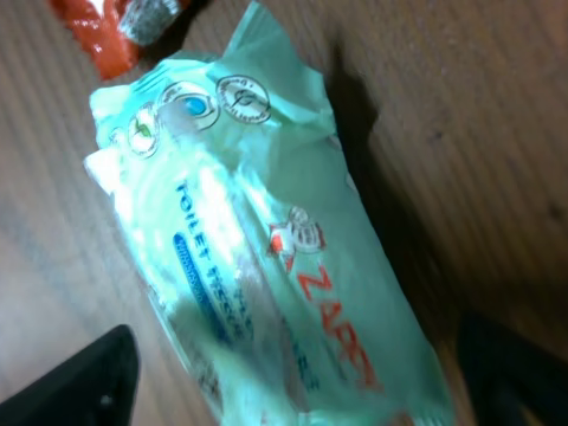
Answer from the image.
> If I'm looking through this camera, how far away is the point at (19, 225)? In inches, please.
6 inches.
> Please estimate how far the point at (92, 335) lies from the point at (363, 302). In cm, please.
13 centimetres.
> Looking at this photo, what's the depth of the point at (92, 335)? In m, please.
0.16 metres.
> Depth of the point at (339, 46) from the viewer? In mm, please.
114 millimetres.
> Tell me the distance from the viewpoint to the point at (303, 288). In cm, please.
8 centimetres.
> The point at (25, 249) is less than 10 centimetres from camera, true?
Nope.
